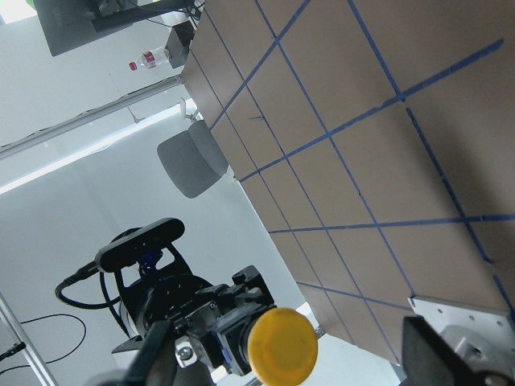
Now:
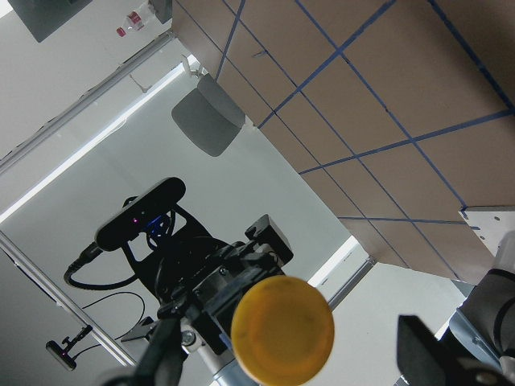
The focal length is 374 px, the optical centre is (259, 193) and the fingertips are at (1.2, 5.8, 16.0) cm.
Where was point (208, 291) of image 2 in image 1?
[197, 320]
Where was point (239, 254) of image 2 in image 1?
[233, 292]
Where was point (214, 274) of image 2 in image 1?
[205, 307]
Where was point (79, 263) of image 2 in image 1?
[75, 278]
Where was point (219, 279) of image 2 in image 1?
[208, 312]
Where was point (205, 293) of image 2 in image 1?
[195, 322]
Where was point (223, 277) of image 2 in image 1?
[211, 311]
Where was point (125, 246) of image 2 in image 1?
[117, 271]
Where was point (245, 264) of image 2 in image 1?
[240, 301]
